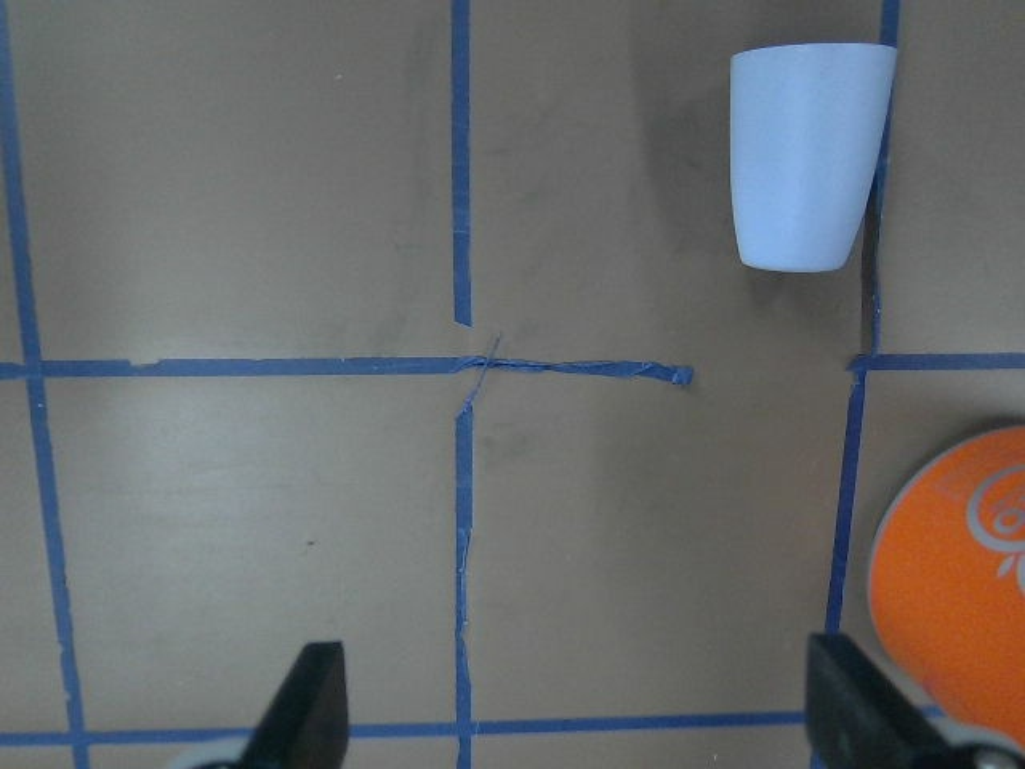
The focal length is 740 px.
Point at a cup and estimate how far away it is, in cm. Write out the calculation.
Location: (809, 104)
Opposite edges: (813, 44), (813, 271)
Size in the image = 271 − 44 = 227 px
True size ≈ 10.5 cm
Depth = focal length × true size / size in the image = 740 × 10.5 / 227 = 34.2 cm
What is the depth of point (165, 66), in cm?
39.3
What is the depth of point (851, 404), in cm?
44.7
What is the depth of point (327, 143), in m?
0.404
